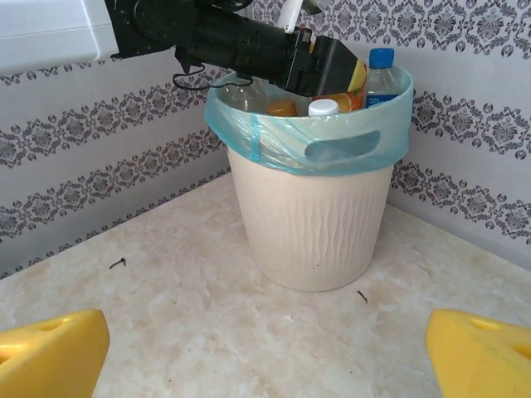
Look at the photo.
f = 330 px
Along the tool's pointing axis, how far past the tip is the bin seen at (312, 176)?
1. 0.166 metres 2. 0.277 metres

2.

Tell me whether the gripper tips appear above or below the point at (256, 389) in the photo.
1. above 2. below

1.

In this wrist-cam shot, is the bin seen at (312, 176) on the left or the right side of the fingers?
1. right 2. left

1.

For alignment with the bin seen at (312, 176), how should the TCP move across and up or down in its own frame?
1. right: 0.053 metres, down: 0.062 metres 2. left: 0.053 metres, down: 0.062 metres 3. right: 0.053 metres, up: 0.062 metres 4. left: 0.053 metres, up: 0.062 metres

1.

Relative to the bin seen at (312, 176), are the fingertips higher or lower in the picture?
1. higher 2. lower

2.

